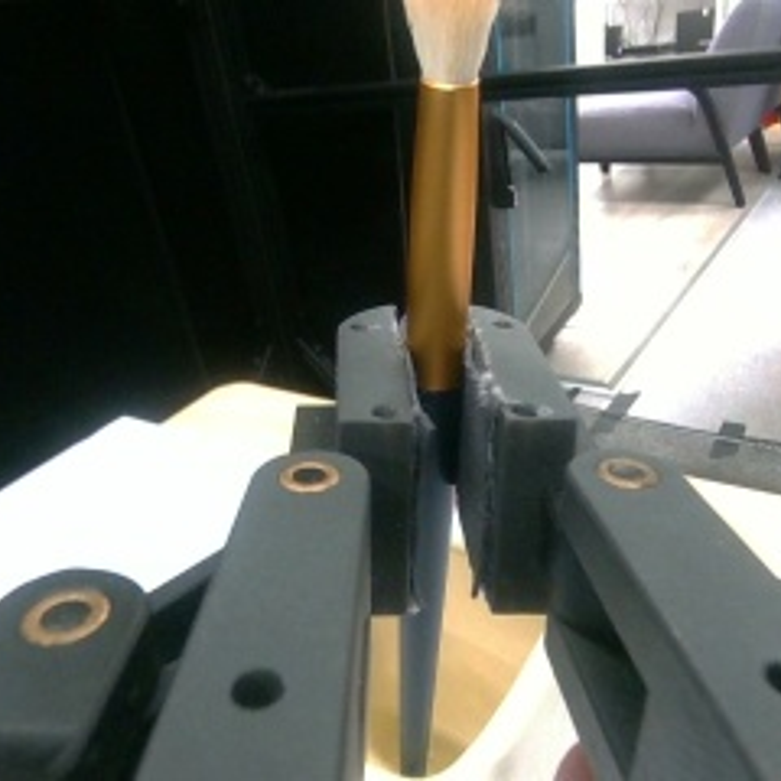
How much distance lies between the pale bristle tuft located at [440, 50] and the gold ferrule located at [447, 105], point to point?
About 0.007m.
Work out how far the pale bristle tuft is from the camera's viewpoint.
0.093m or so.
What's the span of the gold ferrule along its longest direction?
close to 0.043m
